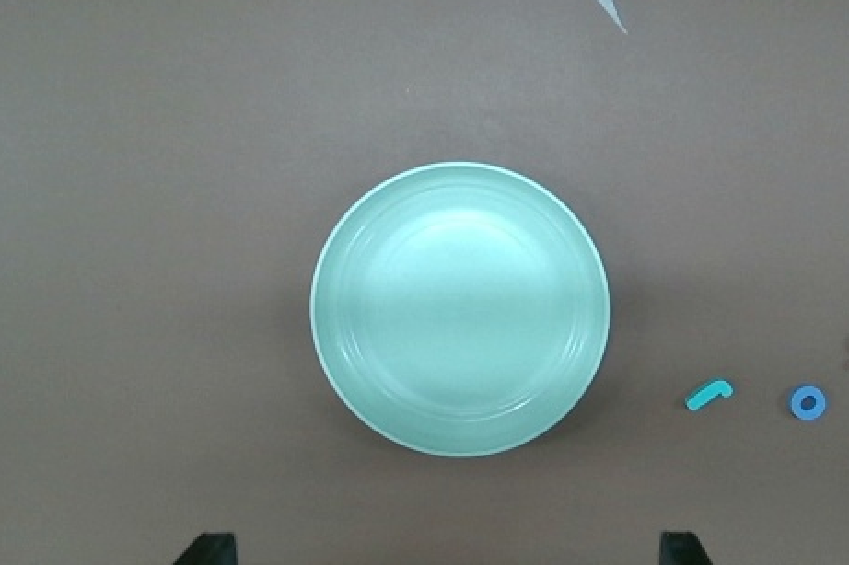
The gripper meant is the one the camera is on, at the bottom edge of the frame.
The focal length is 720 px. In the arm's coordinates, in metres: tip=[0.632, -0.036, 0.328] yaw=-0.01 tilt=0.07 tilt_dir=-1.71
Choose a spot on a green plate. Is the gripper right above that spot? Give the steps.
Green plate: at (459, 297)
Spot straight below the gripper: (485, 294)
Error right in the picture ≈ -0.017 m
Error up in the picture ≈ -0.001 m
Picture right, in the arm's axes = (cos(yaw), sin(yaw)) = (cos(-0.01), sin(-0.01)) = (1.000, -0.010)
Picture up, in the arm's axes = (-sin(yaw), cos(yaw)) = (0.010, 1.000)
Move = error right × picture right + error up × picture up = -0.017 × (1.000, -0.010) + (-0.001) × (0.010, 1.000) = (-0.017, -0.001) m
Target = tip + move = (0.632, -0.036) + (-0.017, -0.001) = (0.615, -0.037) m
Distance to move = √((-0.017)² + (-0.001)²) = 0.017 m
Lined up (within 0.02 m)? 0.017 < 0.02, so yes
